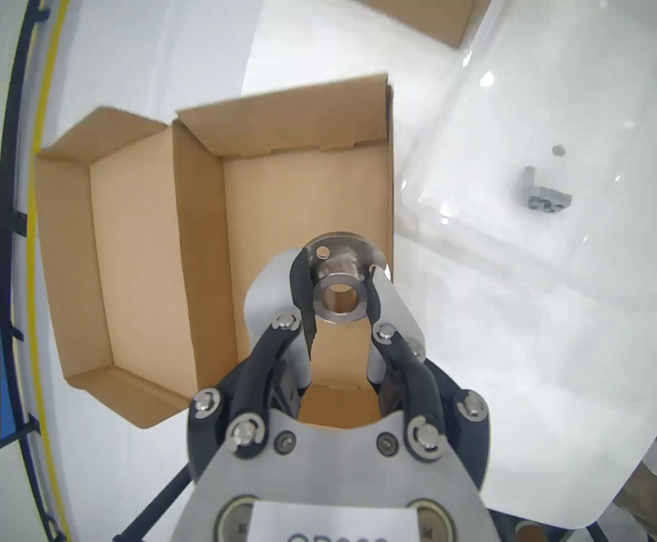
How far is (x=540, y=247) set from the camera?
23.5cm

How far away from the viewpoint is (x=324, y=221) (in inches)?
10.88

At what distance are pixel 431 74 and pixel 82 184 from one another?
1.413 feet

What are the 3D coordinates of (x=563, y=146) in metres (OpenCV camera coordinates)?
(0.230, -0.121, 0.217)

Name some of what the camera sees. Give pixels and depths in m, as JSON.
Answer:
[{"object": "bushing", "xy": [334, 313], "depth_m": 0.143}]

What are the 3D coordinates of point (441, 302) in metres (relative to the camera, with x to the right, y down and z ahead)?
(0.126, 0.032, 0.263)

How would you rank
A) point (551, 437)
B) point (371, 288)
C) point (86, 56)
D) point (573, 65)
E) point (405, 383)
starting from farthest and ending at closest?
point (86, 56)
point (551, 437)
point (573, 65)
point (371, 288)
point (405, 383)

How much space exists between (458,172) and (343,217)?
0.12 m

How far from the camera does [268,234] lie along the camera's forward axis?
0.964 ft

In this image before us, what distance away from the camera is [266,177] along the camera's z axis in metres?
0.28

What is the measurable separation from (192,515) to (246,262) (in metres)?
0.28

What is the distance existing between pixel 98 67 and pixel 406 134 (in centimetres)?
106.0

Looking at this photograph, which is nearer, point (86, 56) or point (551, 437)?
point (551, 437)

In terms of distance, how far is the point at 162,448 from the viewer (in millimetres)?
503

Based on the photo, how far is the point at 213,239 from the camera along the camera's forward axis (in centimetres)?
29.1

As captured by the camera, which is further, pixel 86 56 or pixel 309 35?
pixel 86 56

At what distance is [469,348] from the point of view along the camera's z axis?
26.4 cm

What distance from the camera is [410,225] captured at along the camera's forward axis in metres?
0.26
